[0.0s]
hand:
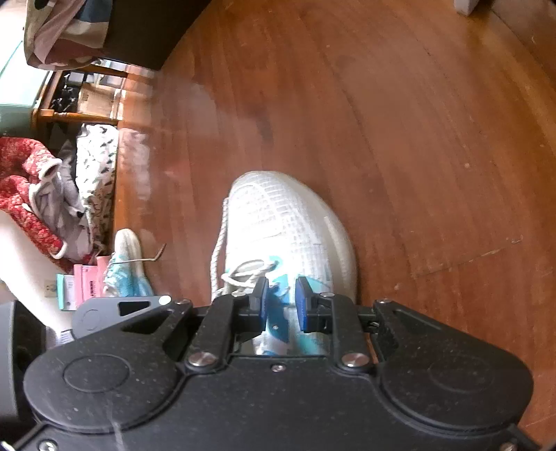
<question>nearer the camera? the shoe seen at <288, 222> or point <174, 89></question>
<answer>shoe seen at <288, 222></answer>
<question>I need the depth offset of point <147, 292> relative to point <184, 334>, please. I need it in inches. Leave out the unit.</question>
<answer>16.5</answer>
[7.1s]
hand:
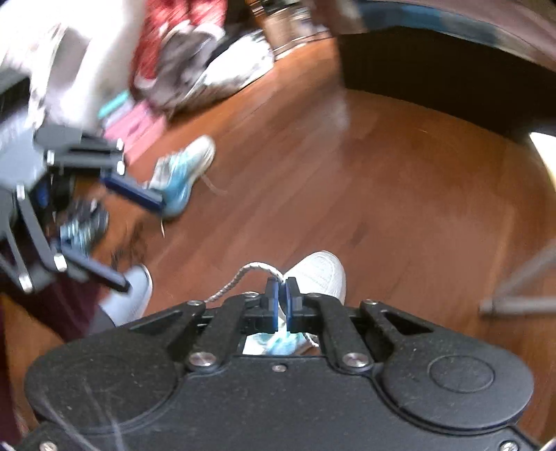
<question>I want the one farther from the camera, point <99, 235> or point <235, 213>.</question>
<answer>point <99, 235></answer>
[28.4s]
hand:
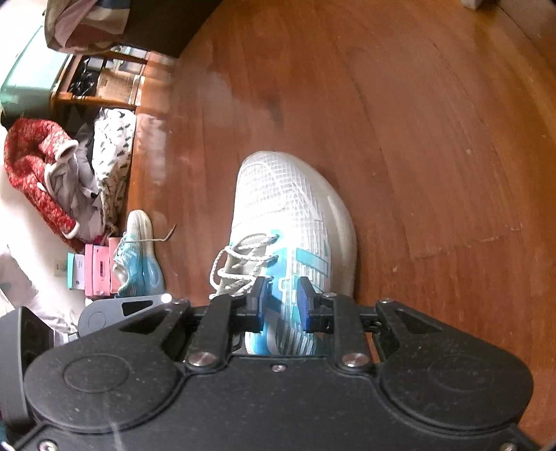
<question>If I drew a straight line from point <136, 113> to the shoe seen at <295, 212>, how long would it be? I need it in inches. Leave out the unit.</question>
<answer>42.1</answer>
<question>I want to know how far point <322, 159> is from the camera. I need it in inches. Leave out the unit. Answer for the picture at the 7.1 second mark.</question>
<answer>22.9</answer>
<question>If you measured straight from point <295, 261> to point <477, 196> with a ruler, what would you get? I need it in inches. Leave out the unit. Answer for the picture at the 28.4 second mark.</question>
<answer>5.5</answer>
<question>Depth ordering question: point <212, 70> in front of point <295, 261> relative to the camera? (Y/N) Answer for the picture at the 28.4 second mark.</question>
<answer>N</answer>
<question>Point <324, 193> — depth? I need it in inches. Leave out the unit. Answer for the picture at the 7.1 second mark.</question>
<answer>20.6</answer>
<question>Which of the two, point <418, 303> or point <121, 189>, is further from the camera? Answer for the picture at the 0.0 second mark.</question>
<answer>point <121, 189></answer>
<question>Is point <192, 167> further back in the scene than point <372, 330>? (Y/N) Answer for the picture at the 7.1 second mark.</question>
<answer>Y</answer>
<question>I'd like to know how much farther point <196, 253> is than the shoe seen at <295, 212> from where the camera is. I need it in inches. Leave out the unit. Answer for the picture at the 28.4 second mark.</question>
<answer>8.5</answer>
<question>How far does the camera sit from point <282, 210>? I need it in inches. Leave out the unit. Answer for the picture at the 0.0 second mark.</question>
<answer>7.9</answer>
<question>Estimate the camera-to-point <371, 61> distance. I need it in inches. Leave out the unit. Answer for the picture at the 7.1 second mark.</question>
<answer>23.1</answer>
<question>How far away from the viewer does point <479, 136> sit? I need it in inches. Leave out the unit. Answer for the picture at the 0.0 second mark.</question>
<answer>5.5</answer>
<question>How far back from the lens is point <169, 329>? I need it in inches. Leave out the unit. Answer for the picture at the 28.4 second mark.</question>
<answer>2.7</answer>
